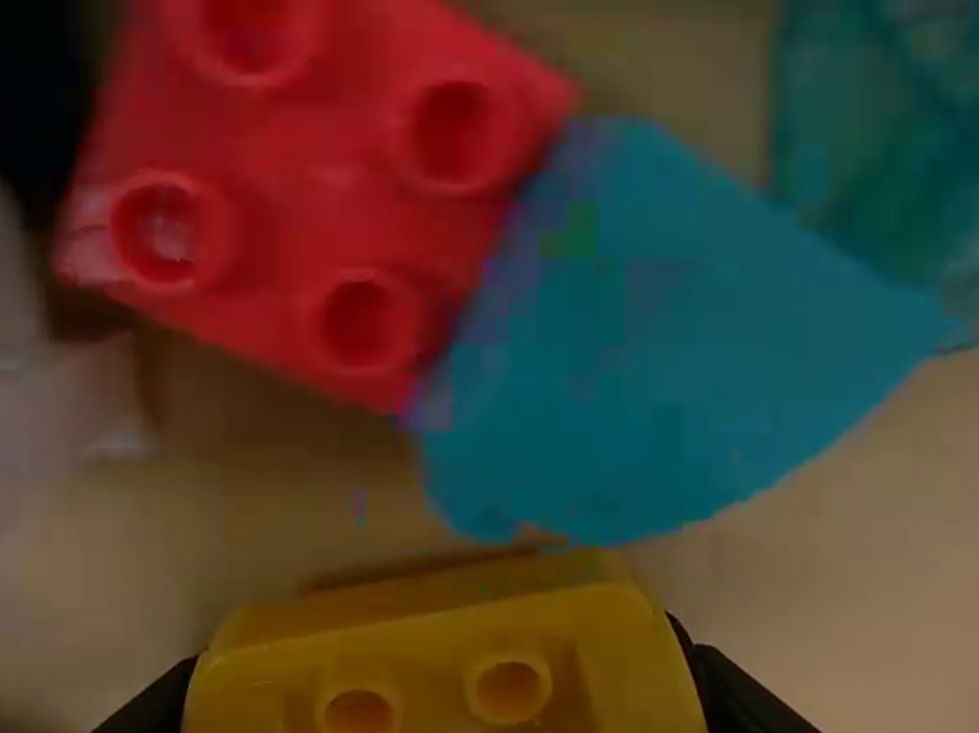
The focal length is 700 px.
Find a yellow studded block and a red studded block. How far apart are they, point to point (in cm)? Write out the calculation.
Yellow studded block: at (424, 638), depth ≈ 7.8 cm
Red studded block: at (273, 198), depth ≈ 6.0 cm
Offset across the image ≈ 4.5 cm
Depth offset = 7.8 - 6.0 = 1.8 cm
Total distance = √(offset across the image² + depth offset²) = √(4.5² + 1.8²) = 4.8 cm
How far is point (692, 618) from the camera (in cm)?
11.0
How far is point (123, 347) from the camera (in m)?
0.08
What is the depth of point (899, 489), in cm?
10.6
